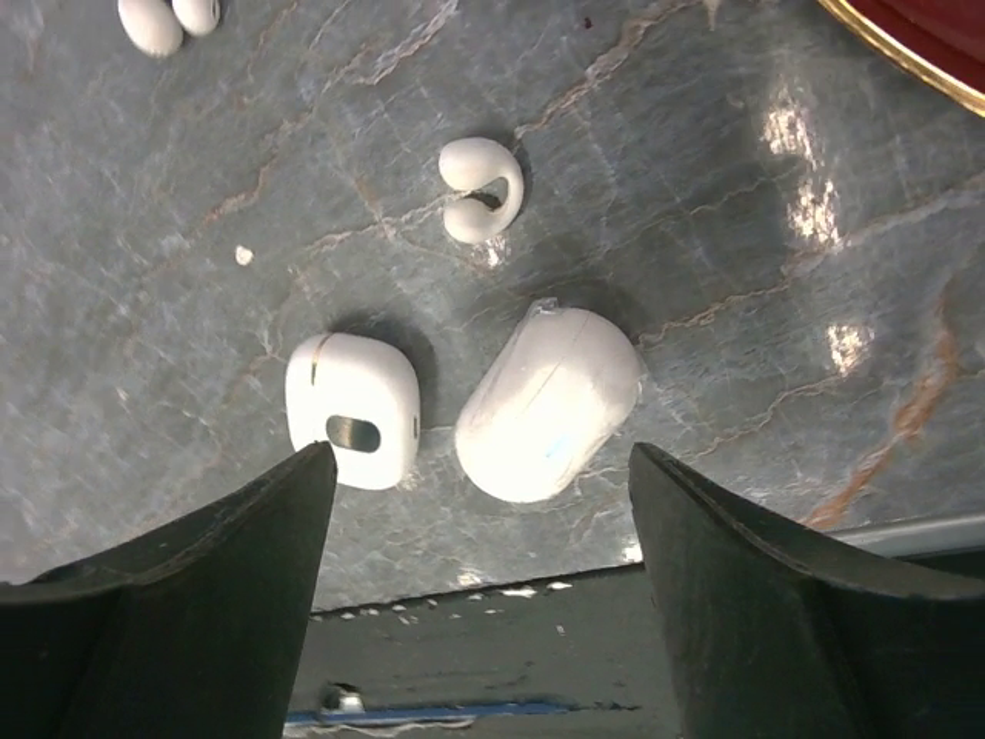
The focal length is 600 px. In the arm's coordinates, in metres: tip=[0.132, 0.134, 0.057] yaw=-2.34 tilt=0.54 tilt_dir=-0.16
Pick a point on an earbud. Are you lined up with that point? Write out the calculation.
Earbud: at (470, 162)
Spot straight below the gripper: (508, 412)
Error right in the image ≈ -0.015 m
Error up in the image ≈ 0.065 m
Image right, in the arm's axes = (cos(yaw), sin(yaw)) = (cos(-2.34), sin(-2.34)) = (-0.696, -0.718)
Image up, in the arm's axes = (-sin(yaw), cos(yaw)) = (0.718, -0.696)
Move = error right × image right + error up × image up = -0.015 × (-0.696, -0.718) + 0.065 × (0.718, -0.696) = (0.057, -0.034) m
Goal = tip + move = (0.132, 0.134) + (0.057, -0.034) = (0.189, 0.100) m
Distance to move = √(0.057² + (-0.034)²) = 0.066 m
Lined up (within 0.02 m)? 0.066 ≥ 0.02, so no
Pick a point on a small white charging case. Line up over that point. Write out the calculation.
Small white charging case: at (350, 385)
Spot straight below the gripper: (508, 412)
Error right in the image ≈ -0.052 m
Error up in the image ≈ 0.000 m
Image right, in the arm's axes = (cos(yaw), sin(yaw)) = (cos(-2.34), sin(-2.34)) = (-0.696, -0.718)
Image up, in the arm's axes = (-sin(yaw), cos(yaw)) = (0.718, -0.696)
Move = error right × image right + error up × image up = -0.052 × (-0.696, -0.718) + 0.000 × (0.718, -0.696) = (0.036, 0.037) m
Goal = tip + move = (0.132, 0.134) + (0.036, 0.037) = (0.168, 0.171) m
Distance to move = √(0.036² + 0.037²) = 0.052 m
Lined up to begin with (within 0.02 m)? 0.052 ≥ 0.02, so no
